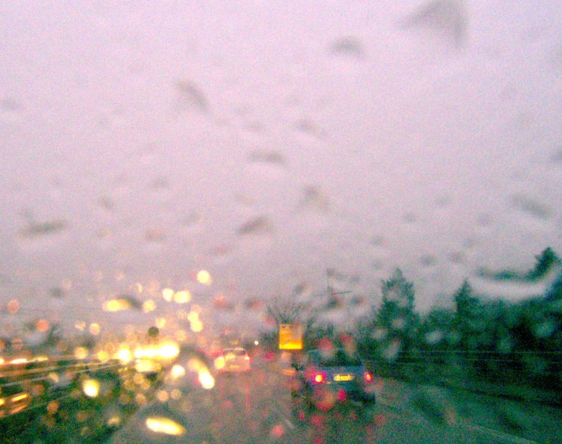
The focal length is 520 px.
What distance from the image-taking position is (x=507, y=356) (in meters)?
19.9

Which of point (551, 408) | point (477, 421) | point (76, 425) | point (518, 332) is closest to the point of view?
point (76, 425)

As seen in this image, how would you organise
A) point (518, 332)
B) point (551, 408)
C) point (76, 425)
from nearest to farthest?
point (76, 425) < point (551, 408) < point (518, 332)

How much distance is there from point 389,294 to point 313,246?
59.5 metres

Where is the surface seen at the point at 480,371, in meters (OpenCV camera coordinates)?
(6.62, 5.01, 18.11)

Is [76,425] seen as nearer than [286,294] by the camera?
Yes

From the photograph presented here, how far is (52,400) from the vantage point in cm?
783

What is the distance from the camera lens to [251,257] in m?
71.2

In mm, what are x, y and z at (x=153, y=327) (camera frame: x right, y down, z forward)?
(-8530, 6745, 33425)

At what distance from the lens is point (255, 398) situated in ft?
222

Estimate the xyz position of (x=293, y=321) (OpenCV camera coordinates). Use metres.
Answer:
(1.37, 13.12, 70.48)

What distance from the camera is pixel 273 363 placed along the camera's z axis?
69.1 m

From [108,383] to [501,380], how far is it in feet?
38.9

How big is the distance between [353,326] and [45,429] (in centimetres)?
693

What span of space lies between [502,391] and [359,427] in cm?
683

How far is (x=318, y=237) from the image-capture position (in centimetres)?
7168

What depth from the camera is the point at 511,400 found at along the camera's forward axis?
48.3 feet

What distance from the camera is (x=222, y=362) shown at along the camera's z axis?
82.5 feet

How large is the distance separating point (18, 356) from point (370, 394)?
962 inches

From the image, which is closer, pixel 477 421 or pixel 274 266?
pixel 477 421

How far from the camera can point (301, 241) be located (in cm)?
7168

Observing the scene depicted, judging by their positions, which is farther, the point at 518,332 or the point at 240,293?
the point at 240,293

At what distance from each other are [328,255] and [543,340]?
4907 cm
